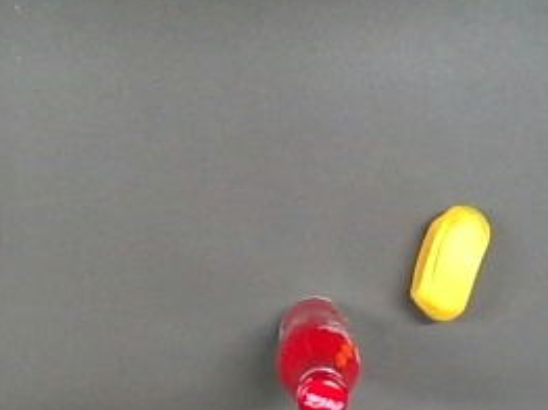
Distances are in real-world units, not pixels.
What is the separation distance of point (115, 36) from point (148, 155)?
0.087m

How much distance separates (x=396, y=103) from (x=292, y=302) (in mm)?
166

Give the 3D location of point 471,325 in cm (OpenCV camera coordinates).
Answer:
(15.2, 9.3, 60.9)

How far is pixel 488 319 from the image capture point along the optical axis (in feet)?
1.997

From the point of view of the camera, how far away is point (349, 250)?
605 millimetres

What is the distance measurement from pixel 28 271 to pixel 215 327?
148 millimetres

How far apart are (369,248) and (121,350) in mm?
204

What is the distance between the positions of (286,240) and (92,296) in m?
0.153

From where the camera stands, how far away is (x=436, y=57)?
59.8cm

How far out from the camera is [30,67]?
1.956 feet

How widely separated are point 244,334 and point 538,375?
0.755ft

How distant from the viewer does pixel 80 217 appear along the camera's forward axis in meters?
0.603

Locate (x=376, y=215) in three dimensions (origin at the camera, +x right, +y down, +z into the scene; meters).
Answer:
(0.076, 0.009, 0.604)

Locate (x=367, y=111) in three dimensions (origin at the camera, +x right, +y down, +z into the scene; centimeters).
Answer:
(6.8, -6.7, 60.0)

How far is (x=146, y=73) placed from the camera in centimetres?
59.7

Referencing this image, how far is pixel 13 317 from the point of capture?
0.606 meters

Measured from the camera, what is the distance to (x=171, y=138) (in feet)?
1.967

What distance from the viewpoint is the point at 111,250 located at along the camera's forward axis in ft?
1.981
